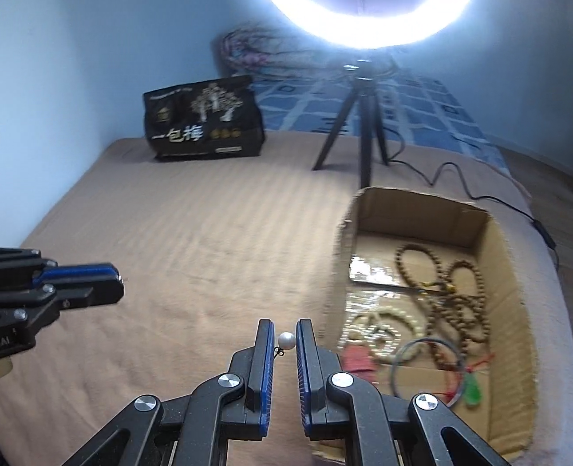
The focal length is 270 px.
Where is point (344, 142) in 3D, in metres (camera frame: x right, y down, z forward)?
(0.113, -0.178, 0.510)

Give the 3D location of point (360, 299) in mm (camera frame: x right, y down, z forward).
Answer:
(73, 64, 255)

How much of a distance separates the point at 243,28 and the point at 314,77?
0.364 meters

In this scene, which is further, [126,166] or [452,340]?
[126,166]

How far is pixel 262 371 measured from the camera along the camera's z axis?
8.1 centimetres

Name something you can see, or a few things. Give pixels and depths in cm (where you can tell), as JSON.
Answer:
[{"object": "cardboard box", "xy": [507, 282], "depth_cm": 19.6}, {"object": "glaring ring light", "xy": [365, 6]}]

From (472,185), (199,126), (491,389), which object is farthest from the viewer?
(199,126)

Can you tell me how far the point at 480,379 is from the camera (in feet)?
0.572

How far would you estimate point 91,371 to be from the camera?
0.212m

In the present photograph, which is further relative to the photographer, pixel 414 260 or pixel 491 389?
pixel 414 260

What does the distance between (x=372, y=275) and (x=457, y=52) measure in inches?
60.64

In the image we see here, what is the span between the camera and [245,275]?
0.295 meters

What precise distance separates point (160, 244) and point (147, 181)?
0.201 metres

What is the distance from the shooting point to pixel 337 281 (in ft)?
0.729

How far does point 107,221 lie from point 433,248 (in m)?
0.494

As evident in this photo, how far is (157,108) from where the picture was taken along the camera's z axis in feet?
1.496

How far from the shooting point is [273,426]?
0.179m

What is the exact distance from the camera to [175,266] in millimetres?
312
